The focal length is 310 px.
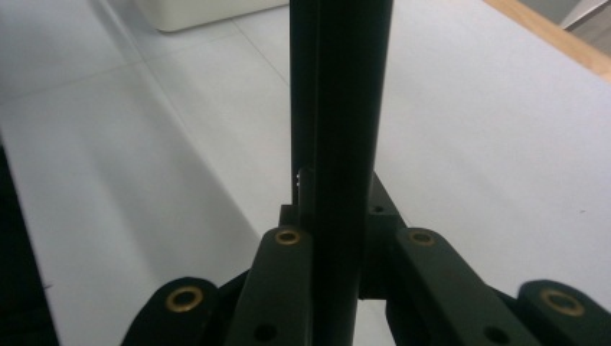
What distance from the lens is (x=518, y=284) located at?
7.83 inches

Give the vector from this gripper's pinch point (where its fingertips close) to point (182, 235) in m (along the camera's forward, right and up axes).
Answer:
(0.078, -0.083, -0.032)

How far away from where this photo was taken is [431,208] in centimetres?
22.2

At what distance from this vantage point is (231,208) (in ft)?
0.667

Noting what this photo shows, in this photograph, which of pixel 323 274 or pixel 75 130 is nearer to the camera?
pixel 323 274

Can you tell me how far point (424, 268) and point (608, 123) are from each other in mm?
356

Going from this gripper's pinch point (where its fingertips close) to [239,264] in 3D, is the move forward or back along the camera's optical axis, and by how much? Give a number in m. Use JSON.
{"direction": "forward", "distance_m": 0.073}

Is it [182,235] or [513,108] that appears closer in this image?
[182,235]

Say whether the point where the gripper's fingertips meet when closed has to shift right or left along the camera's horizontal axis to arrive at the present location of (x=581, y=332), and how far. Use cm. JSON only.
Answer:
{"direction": "right", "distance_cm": 3.6}

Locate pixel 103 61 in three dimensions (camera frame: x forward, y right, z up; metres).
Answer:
(0.258, -0.167, 0.092)

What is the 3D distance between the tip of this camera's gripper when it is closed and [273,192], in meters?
0.105

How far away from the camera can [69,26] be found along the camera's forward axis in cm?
27.4

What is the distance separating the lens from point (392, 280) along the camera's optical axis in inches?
2.94

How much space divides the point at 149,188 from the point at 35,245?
0.066 metres

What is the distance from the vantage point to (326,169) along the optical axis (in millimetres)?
65

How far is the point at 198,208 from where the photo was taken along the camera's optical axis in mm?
201

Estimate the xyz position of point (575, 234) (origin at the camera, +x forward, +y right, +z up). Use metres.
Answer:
(0.224, 0.195, -0.044)

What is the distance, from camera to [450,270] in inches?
2.47

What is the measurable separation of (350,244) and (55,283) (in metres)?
0.180

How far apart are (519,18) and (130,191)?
512 millimetres

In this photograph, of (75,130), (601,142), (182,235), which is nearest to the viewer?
(182,235)

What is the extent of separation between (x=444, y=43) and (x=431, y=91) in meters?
0.082

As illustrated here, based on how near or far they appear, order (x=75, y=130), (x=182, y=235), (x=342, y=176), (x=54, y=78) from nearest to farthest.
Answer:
(x=342, y=176), (x=182, y=235), (x=75, y=130), (x=54, y=78)

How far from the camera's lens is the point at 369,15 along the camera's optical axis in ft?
0.173

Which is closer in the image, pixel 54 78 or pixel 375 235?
pixel 375 235

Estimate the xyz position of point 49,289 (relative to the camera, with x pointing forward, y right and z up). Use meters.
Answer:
(0.166, -0.137, -0.062)

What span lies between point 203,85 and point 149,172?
8.8cm
